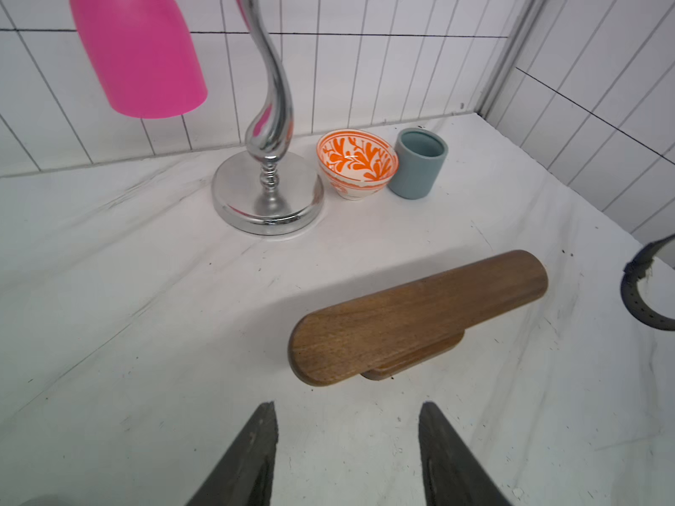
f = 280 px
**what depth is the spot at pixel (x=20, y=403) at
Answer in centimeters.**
22.0 centimeters, roughly.

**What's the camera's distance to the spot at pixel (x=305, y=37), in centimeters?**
43.0 centimeters from the camera.

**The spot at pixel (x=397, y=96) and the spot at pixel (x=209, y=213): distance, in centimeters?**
About 44.2 centimeters apart.

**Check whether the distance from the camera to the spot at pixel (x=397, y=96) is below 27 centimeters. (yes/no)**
No

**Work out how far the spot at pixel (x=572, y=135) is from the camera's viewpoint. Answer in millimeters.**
The spot at pixel (x=572, y=135) sits about 570 millimeters away.

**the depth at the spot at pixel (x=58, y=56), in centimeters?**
Its depth is about 32.6 centimeters.

